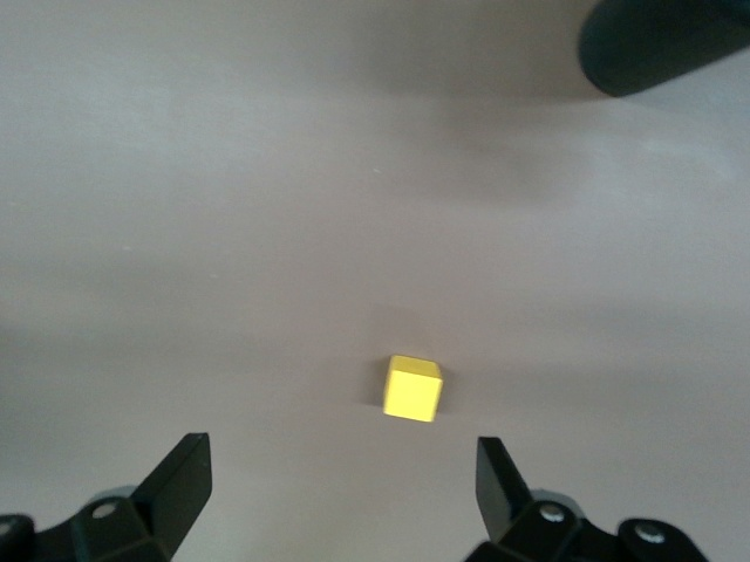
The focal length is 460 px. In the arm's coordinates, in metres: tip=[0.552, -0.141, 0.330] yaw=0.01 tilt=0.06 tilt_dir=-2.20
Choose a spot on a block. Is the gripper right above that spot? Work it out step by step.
Block: at (415, 390)
Going straight down, the gripper lands at: (376, 286)
Error right in the picture ≈ 0.040 m
Error up in the picture ≈ -0.100 m
Picture right, in the arm's axes = (cos(yaw), sin(yaw)) = (cos(0.01), sin(0.01)) = (1.000, 0.010)
Picture up, in the arm's axes = (-sin(yaw), cos(yaw)) = (-0.010, 1.000)
Move = error right × picture right + error up × picture up = 0.040 × (1.000, 0.010) + (-0.100) × (-0.010, 1.000) = (0.041, -0.100) m
Goal = tip + move = (0.552, -0.141) + (0.041, -0.100) = (0.593, -0.241) m
Length of the move = √(0.041² + (-0.100)²) = 0.108 m
Lined up (within 0.02 m)? 0.108 ≥ 0.02, so no
